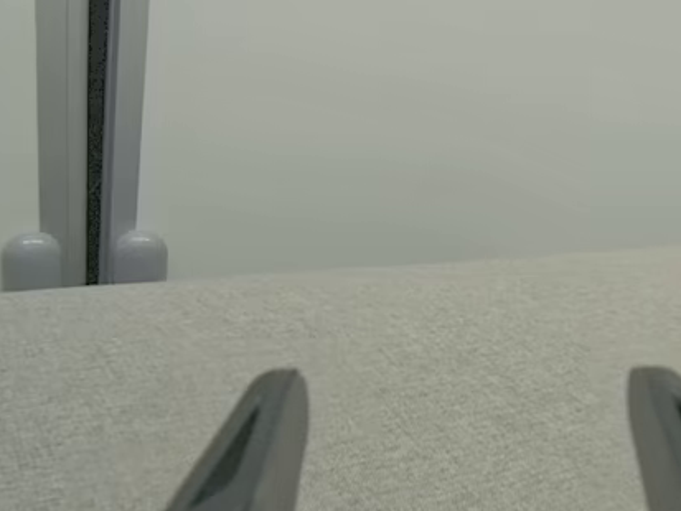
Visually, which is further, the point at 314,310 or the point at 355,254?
the point at 355,254

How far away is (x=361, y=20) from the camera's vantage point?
0.662 meters

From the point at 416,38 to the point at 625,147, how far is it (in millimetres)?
296

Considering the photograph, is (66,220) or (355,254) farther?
(355,254)

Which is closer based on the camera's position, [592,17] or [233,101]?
[233,101]

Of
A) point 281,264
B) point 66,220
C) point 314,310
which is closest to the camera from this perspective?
point 314,310

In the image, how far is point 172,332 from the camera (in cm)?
28.7

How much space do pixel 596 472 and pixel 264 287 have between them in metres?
0.154

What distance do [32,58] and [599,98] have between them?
0.507m

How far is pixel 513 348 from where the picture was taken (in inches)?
12.16

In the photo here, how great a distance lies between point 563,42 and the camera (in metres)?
0.753

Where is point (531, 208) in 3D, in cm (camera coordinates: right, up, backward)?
(19.6, 4.9, -83.0)

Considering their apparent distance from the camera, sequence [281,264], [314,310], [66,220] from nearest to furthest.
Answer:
[314,310], [66,220], [281,264]

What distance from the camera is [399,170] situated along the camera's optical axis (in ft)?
2.421

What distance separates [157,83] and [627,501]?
0.488 metres

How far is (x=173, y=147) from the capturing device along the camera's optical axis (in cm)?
64.5

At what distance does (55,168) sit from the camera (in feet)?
2.024

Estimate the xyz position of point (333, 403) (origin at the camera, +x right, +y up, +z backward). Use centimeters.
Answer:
(-0.2, -4.7, -25.7)

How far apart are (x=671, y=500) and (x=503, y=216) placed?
0.753 meters

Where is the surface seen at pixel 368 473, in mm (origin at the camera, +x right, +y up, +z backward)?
(7, -61, -224)

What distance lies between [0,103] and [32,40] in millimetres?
46

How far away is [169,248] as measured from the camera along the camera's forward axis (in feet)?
2.220

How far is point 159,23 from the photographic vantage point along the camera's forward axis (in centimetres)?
60.2
